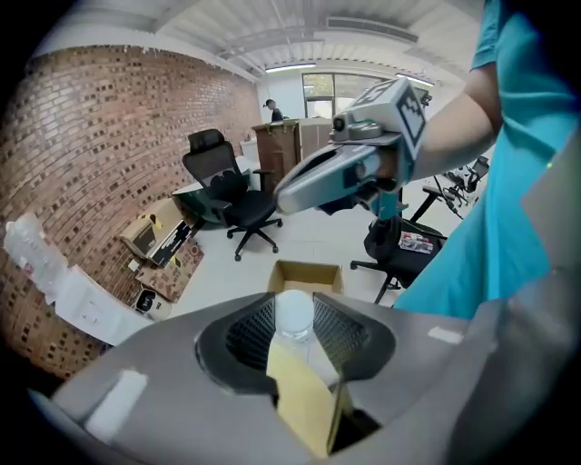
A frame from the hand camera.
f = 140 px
### Is the spot at (292, 314) or is the spot at pixel (346, 338) the farther one from the camera?
The spot at (292, 314).

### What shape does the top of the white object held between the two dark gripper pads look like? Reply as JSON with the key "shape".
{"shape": "round"}

### How far off is the spot at (292, 314) from the spot at pixel (284, 302)?
1.2 cm.

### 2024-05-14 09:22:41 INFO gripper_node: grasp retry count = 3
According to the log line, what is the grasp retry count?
3 retries

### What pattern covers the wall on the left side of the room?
The wall has a pattern of reddish-brown bricks.

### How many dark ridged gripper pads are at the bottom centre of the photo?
Two pads

### Give me the depth of the spot at pixel (313, 310).
10.0 cm.

### distance camera the spot at pixel (284, 302)
10.2 cm.

